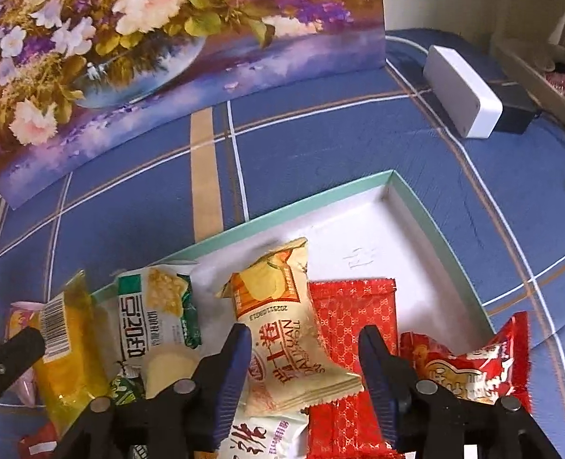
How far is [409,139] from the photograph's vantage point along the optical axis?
9.66 inches

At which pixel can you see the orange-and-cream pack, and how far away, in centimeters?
(287, 333), 13.8 centimeters

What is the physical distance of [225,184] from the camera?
10.00 inches

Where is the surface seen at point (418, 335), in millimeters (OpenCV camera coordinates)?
(84, 65, 159)

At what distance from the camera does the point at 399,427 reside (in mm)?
60

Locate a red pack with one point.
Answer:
(353,338)

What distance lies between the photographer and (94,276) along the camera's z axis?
0.236 meters

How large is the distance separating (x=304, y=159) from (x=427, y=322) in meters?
0.166

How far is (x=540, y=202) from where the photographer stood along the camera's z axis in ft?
0.629

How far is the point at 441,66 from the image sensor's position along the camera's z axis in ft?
0.804

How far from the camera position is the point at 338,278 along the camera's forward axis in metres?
0.193

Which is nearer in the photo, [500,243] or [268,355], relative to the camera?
[268,355]

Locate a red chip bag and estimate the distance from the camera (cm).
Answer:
(473, 366), 10.7 cm

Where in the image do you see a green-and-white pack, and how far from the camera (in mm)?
[159,318], 169 mm

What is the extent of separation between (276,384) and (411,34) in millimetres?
493

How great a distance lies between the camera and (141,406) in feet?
0.218

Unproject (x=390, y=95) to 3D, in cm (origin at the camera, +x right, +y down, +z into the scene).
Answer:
(11.3, -14.8, 27.9)

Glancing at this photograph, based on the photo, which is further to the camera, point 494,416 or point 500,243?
point 500,243

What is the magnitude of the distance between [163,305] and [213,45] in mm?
260

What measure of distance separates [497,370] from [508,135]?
25.4 cm

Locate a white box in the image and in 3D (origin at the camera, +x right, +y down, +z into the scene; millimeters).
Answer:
(463,94), at (169, -134, 220)

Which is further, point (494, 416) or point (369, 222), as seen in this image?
point (369, 222)
